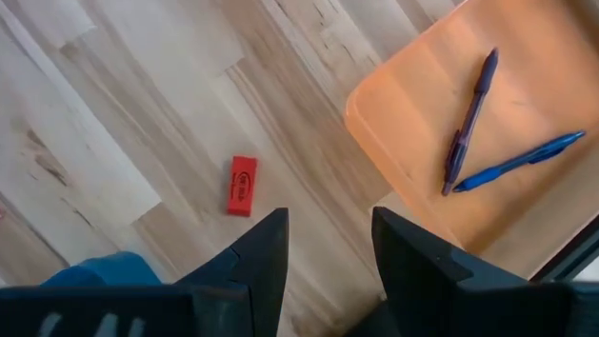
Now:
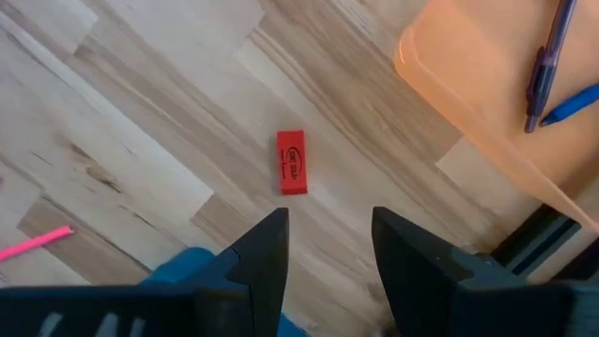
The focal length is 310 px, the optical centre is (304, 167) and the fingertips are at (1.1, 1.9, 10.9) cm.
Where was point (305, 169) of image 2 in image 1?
[252, 193]
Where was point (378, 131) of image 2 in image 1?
[322, 172]
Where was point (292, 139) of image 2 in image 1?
[246, 165]
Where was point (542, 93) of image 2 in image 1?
[456, 165]
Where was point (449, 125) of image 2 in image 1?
[382, 177]
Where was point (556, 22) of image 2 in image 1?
[469, 114]
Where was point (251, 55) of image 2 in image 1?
[225, 86]
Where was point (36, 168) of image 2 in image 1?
out of view
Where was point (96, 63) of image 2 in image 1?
[79, 62]
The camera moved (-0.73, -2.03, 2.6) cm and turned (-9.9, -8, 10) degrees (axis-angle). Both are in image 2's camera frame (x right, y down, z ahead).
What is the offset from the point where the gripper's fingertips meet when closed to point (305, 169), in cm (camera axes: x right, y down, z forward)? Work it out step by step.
Same point in image 1: (252, 193)
Lens distortion: small
With the camera's turn undone = (252, 193) rotated by (9.9, 8, -10) degrees = (296, 144)
Parallax in y = 144 - 169 = -25 px
Pixels from centre = 144 - 167 = -23 px
Depth = (focal length * move down - pixels from centre * move ahead) / parallax = (310 * (-2.03) - (-23) * 2.6) / (-25) = (-629.3 - (-59.8)) / (-25) = -569.5 / (-25) = 22.8 cm
Right of the camera = (x - centre x) * depth / focal length = (305 - 304) * 22.8 / 310 = 0.1 cm
Down from the camera = (y - centre y) * depth / focal length = (169 - 167) * 22.8 / 310 = 0.1 cm
From the fingertips = (right, down, depth) - fingertips = (0.1, 0.1, 22.8) - (1.1, 1.9, 10.9) = (-1.0, -1.8, 11.9) cm
Between the fingers? no
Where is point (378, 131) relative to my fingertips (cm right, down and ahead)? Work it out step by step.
Same point in image 1: (322, 172)
Lens distortion: small
With the camera's turn undone = (322, 172) rotated by (9.9, 8, -10) degrees = (362, 111)
Parallax in y = 111 - 131 = -20 px
Pixels from centre = 111 - 167 = -56 px
Depth = (focal length * move down - pixels from centre * move ahead) / parallax = (310 * (-2.03) - (-56) * 2.6) / (-20) = (-629.3 - (-145.6)) / (-20) = -483.7 / (-20) = 24.2 cm
Right of the camera = (x - centre x) * depth / focal length = (378 - 304) * 24.2 / 310 = 5.8 cm
Down from the camera = (y - centre y) * depth / focal length = (131 - 167) * 24.2 / 310 = -2.8 cm
From the fingertips = (right, down, depth) - fingertips = (5.8, -2.8, 24.2) - (1.1, 1.9, 10.9) = (4.7, -4.7, 13.3) cm
Between the fingers? no
